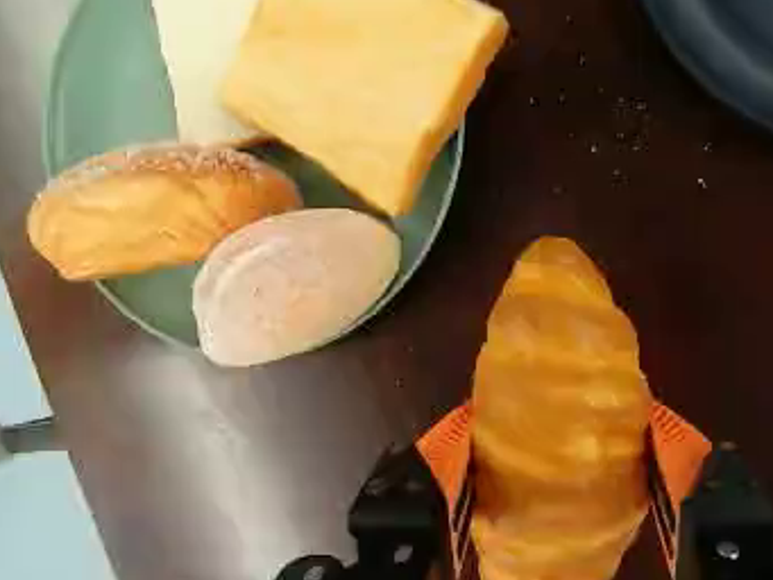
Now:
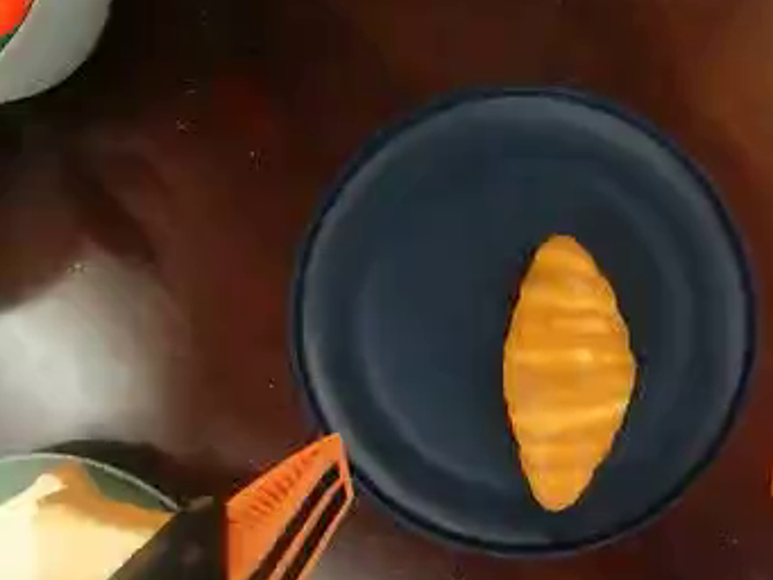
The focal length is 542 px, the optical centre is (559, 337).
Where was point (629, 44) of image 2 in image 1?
out of view
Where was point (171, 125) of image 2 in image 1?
out of view
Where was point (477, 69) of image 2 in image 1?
out of view
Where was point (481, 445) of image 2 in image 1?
out of view
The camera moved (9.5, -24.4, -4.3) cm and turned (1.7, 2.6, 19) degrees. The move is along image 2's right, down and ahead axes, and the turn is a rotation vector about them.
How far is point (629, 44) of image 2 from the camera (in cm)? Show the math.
Same point in image 1: out of view, so can't triangulate
Depth ≈ 29.8 cm
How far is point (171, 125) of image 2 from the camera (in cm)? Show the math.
Same point in image 1: out of view, so can't triangulate
Depth ≈ 32.2 cm
